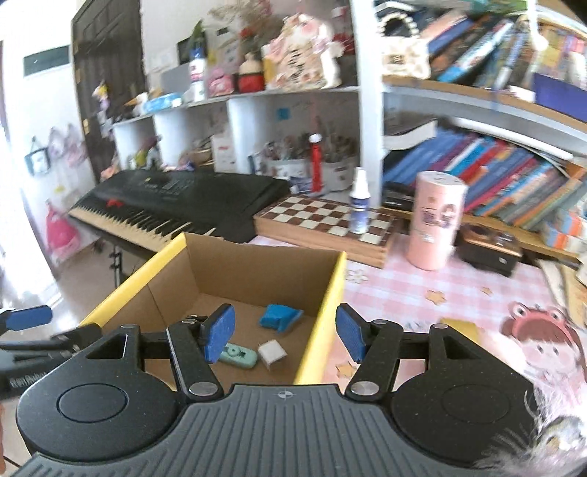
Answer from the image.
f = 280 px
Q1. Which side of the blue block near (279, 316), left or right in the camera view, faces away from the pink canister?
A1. Left.

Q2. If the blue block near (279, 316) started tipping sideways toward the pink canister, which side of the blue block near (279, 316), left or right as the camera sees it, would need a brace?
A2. Right.

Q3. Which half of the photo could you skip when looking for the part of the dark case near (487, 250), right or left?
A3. Left.

